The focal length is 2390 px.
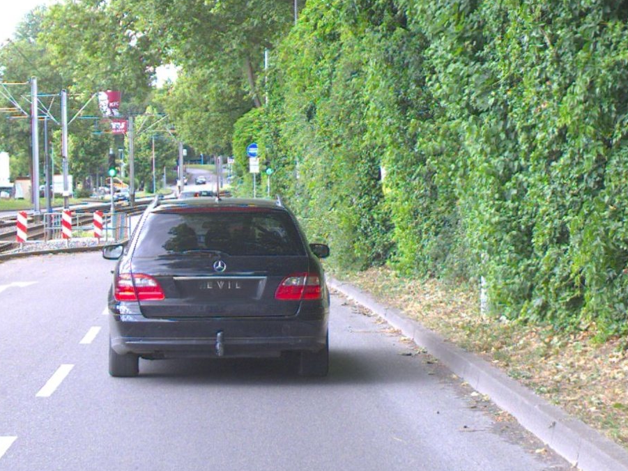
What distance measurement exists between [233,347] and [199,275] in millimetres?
602

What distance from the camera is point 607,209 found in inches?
740

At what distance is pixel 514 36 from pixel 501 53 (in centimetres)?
83

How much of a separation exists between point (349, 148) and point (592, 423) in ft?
91.0

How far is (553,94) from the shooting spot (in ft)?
58.3

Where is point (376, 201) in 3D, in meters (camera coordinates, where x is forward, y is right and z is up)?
(39.47, 1.04, 0.57)

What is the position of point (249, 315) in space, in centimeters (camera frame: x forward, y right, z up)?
(1819, -49, -60)

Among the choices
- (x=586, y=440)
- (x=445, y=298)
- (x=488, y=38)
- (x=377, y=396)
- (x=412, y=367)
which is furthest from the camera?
(x=445, y=298)

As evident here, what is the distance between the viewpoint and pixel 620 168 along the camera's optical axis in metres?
18.5

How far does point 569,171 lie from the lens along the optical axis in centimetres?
2055

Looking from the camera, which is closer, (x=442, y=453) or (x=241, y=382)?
(x=442, y=453)

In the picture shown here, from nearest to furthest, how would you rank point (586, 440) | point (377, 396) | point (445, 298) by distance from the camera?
point (586, 440), point (377, 396), point (445, 298)

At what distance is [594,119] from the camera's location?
1780 cm

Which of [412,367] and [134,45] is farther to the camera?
[134,45]

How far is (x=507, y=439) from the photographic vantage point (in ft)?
49.1

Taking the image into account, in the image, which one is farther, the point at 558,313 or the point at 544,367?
the point at 558,313

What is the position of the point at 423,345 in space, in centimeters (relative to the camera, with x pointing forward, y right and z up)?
(2381, 109, -109)

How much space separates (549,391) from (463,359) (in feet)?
15.0

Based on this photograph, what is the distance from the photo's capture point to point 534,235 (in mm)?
22309

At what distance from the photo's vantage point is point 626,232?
17920 mm

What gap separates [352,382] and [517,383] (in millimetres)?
2184

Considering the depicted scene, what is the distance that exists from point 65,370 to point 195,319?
2.67 metres

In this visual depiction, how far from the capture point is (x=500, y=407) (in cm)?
1709
